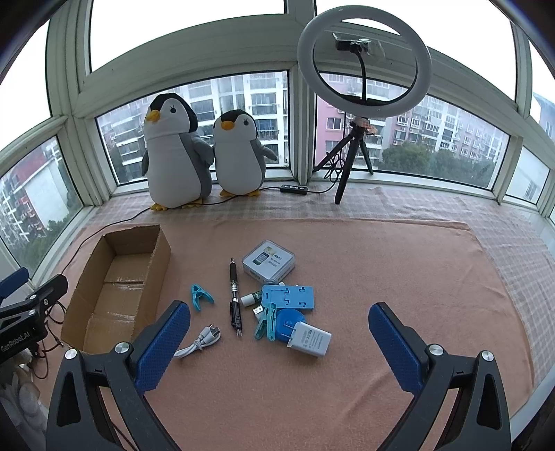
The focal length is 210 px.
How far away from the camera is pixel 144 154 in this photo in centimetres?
45.3

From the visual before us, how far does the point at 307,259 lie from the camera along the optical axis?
0.381 metres

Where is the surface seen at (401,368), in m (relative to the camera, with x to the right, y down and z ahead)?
(0.049, 0.051, 0.064)

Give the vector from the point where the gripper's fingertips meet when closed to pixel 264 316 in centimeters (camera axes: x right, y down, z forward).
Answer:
(-2.0, 6.7, 15.2)

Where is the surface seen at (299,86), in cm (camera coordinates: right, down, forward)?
(4.8, -35.3, 39.9)

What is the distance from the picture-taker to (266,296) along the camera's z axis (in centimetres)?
30.8

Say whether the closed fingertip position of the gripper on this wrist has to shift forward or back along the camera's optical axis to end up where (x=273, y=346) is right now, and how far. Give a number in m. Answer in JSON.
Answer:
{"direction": "forward", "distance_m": 0.140}

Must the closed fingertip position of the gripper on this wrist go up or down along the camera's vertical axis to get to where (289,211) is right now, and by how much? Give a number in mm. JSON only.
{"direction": "up", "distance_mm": 103}

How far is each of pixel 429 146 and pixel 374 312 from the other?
71.3 centimetres

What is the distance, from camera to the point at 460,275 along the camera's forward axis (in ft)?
1.064

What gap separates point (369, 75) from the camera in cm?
36.2

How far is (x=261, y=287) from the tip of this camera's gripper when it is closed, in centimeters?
21.8

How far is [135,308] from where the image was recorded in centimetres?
30.0

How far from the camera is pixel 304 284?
1.125 ft

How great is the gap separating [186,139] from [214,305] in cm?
37.1

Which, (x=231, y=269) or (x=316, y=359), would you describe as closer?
(x=316, y=359)

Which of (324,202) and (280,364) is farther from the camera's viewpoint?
(324,202)

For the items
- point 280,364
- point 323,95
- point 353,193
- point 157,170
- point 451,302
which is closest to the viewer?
point 280,364

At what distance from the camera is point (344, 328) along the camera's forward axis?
0.283 m

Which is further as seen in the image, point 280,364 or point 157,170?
point 157,170

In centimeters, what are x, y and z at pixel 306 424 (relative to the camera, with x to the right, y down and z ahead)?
(3.4, 22.3, 18.8)

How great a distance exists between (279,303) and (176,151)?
400 mm

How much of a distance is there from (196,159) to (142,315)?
37.3cm

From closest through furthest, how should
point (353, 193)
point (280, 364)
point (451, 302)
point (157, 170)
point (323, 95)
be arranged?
point (280, 364) → point (451, 302) → point (323, 95) → point (157, 170) → point (353, 193)

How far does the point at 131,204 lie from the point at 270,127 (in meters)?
0.489

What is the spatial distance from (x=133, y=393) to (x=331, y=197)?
1.771 ft

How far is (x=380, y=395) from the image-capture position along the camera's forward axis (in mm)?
204
